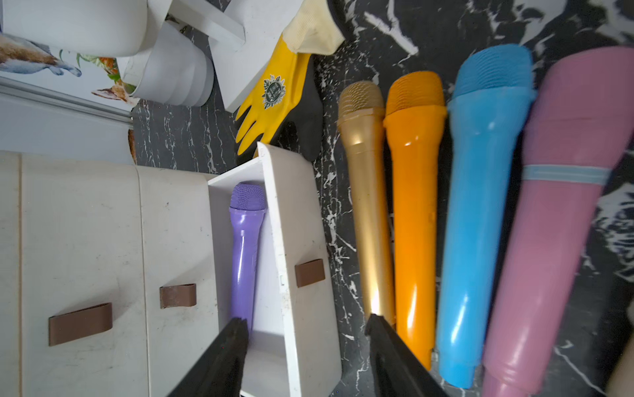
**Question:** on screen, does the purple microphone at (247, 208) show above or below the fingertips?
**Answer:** above

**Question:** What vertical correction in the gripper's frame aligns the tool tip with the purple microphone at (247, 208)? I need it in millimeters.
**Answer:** down 50

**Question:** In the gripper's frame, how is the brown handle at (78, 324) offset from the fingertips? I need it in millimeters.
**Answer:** left 190, then down 77, then forward 56

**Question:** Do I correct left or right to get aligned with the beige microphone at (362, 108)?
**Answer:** right

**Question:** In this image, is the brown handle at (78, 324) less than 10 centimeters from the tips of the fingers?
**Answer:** nope

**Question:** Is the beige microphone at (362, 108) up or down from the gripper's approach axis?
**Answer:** up

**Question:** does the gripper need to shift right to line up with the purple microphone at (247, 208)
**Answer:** nope

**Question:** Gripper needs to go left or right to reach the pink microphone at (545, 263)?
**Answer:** right

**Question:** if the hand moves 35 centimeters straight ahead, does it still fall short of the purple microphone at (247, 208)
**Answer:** nope

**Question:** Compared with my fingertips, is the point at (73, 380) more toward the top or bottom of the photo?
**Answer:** bottom

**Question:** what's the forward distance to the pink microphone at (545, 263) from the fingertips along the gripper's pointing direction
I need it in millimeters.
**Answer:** 47

